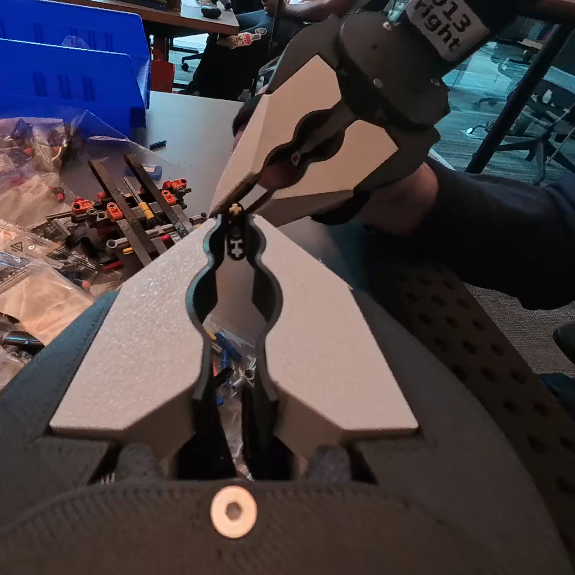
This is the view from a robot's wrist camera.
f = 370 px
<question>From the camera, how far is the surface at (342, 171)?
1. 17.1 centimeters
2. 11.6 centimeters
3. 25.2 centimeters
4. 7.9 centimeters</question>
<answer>1. 17.1 centimeters</answer>
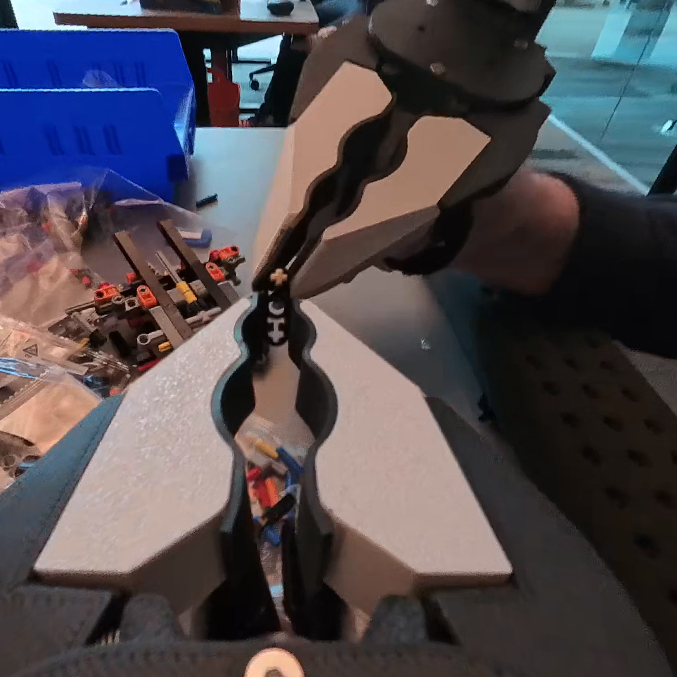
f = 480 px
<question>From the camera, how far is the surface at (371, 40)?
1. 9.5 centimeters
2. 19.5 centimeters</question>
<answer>2. 19.5 centimeters</answer>
